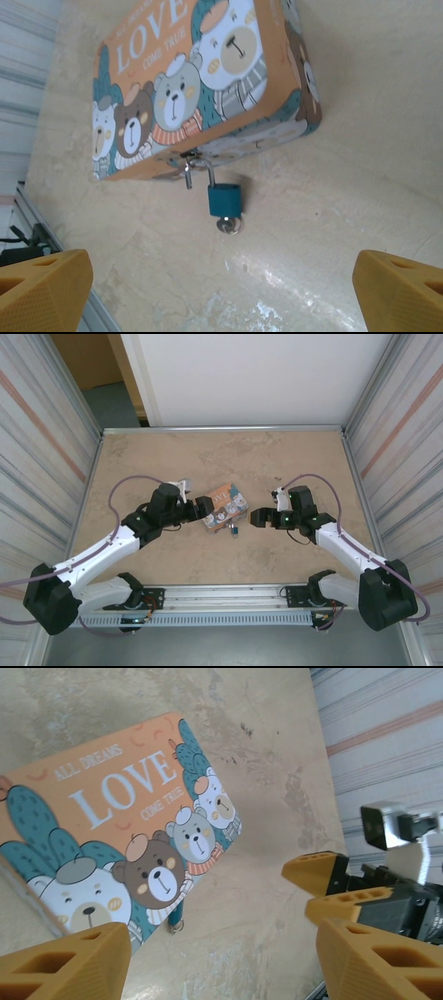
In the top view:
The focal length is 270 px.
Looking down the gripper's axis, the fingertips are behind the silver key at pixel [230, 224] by 9.8 cm.
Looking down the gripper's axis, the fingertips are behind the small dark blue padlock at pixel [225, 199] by 9.7 cm.
